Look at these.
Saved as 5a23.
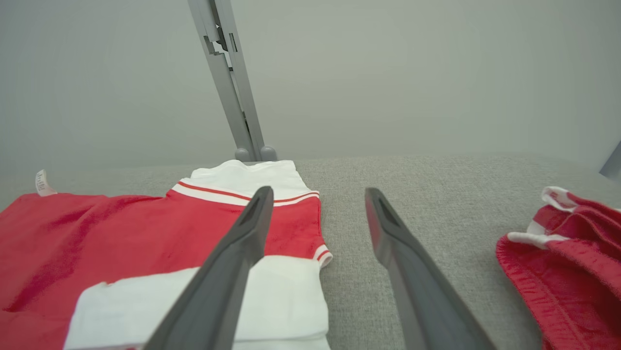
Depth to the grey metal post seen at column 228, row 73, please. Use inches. About 21.1 inches.
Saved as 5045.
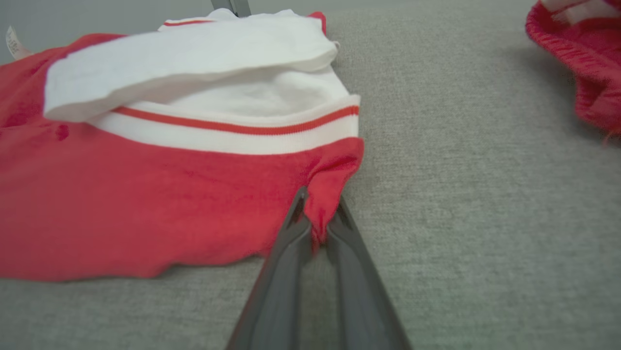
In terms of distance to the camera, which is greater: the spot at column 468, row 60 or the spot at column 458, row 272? The spot at column 468, row 60.
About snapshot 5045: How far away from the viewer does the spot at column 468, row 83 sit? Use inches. About 5.4 inches.
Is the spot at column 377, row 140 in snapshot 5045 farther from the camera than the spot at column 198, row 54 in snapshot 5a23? No.
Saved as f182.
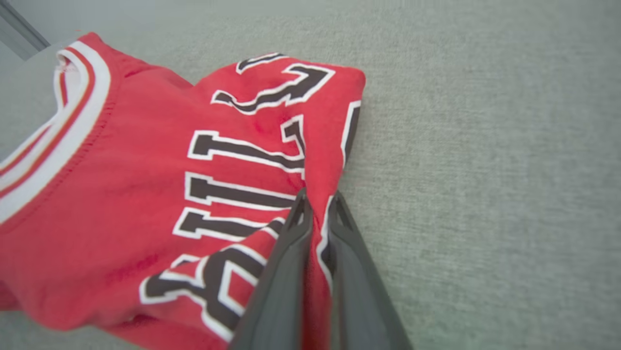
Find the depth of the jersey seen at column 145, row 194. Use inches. About 4.0 inches.
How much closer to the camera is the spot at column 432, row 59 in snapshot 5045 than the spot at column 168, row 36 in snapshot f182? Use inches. 3.9 inches.
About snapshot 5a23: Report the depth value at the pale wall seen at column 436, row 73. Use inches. About 19.6 inches.
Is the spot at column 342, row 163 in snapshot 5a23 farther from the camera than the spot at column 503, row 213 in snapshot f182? Yes.
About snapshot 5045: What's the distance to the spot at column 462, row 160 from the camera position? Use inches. About 4.1 inches.
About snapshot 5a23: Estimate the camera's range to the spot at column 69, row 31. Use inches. About 19.7 inches.
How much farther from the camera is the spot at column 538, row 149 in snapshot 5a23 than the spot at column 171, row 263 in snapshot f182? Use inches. 18.8 inches.
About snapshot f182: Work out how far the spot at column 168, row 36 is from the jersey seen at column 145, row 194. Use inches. About 9.2 inches.
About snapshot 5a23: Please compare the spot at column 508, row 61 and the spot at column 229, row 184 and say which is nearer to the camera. The spot at column 229, row 184.
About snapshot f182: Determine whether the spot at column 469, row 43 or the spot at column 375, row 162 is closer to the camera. The spot at column 375, row 162.
